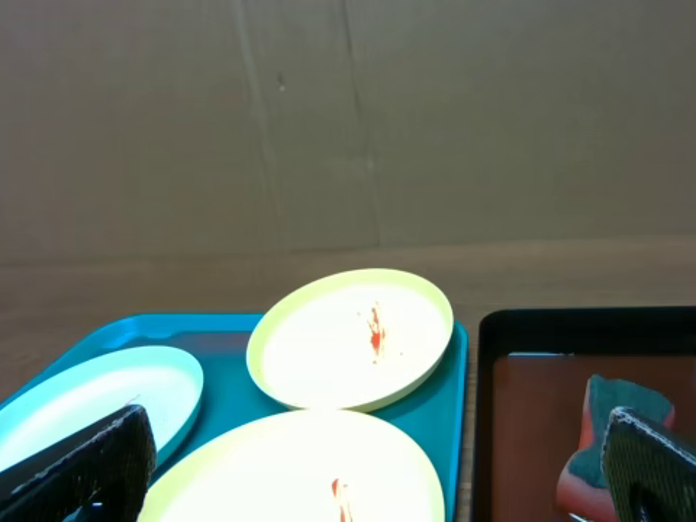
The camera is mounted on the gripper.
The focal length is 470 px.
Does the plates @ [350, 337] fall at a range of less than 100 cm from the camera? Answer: yes
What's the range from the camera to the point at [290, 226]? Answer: approximately 68.7 cm
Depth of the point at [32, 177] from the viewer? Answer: approximately 78.7 cm
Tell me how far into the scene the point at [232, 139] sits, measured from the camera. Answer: approximately 65.5 cm
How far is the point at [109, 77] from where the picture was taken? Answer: approximately 66.8 cm
